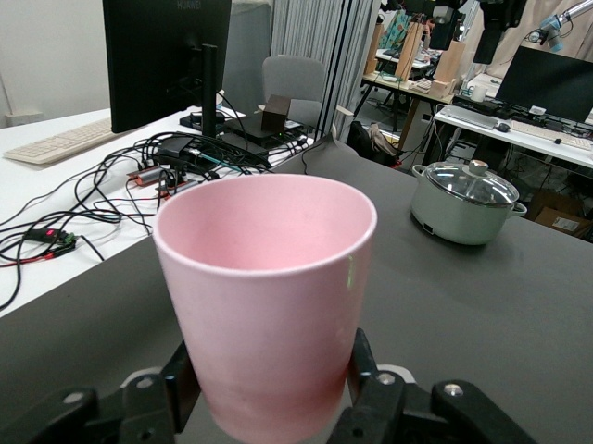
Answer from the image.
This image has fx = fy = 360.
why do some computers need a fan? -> It moves hot air away from parts like the processor so they don't overheat.
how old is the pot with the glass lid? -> can't tell from a photo
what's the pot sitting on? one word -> table
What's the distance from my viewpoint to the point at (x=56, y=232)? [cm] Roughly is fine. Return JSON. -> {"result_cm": 71}
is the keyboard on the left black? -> no, it's a light colour
